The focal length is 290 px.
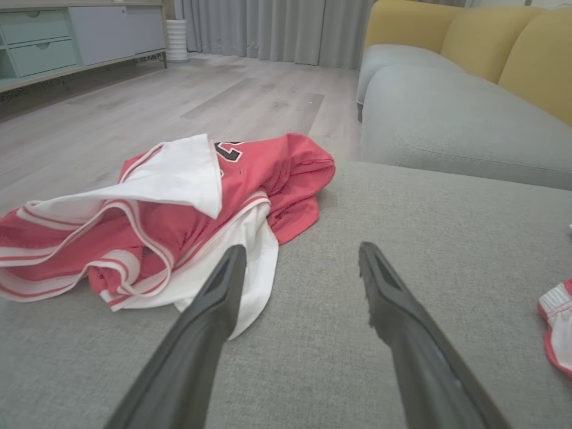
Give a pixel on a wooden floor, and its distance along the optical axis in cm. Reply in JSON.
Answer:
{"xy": [99, 120], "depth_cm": 155.5}

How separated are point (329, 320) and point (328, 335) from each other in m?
0.012

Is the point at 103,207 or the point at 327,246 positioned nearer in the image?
the point at 103,207

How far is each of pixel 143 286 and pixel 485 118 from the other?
80.8 centimetres

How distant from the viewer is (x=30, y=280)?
0.214 meters

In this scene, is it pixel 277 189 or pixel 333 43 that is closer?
pixel 277 189

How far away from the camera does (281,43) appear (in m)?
3.408

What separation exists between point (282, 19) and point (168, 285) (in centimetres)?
378.9

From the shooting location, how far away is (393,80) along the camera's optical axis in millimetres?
1111

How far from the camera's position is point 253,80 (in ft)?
8.336

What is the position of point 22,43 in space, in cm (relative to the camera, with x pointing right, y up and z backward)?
(-133.5, 86.9, -149.5)

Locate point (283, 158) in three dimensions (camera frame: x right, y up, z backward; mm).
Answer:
(-2, 54, -284)

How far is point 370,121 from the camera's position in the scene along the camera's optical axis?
1006mm

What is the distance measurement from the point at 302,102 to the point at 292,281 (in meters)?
2.006

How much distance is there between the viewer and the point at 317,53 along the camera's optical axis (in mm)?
3392

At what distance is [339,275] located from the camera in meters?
0.228

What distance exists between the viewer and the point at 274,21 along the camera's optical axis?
3302 millimetres

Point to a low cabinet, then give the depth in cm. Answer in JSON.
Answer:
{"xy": [9, 54], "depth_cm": 143.1}

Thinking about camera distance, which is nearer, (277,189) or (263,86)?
(277,189)
